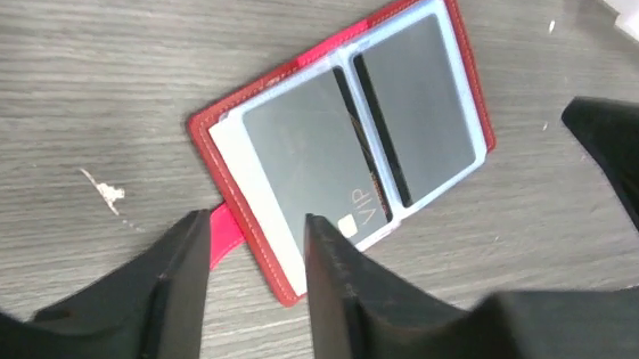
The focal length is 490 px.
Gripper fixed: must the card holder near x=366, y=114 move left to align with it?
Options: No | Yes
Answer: Yes
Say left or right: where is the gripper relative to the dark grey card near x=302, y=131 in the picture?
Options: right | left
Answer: left
